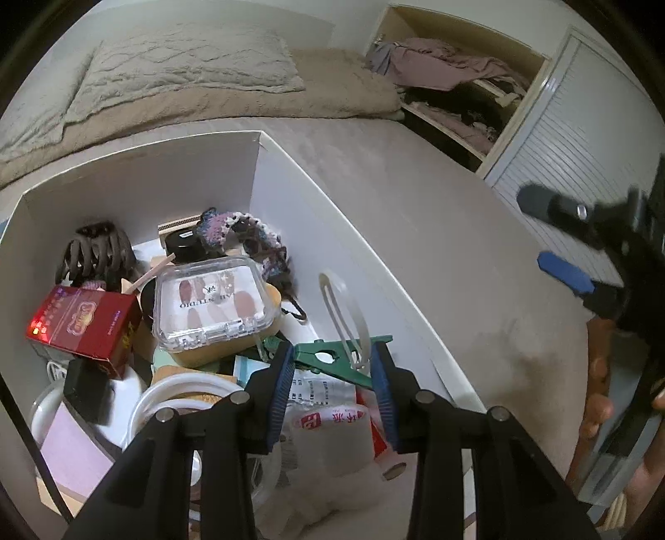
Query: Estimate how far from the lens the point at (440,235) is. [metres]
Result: Roughly 0.441 m from the viewpoint.
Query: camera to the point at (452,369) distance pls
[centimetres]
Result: 11.7 cm.
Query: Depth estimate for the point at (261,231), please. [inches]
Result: 9.0 in or so.
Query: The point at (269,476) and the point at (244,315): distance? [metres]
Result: 0.098 m or so.
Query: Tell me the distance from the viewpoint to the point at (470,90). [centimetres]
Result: About 64.2 cm.
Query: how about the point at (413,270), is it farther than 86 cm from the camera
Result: Nope
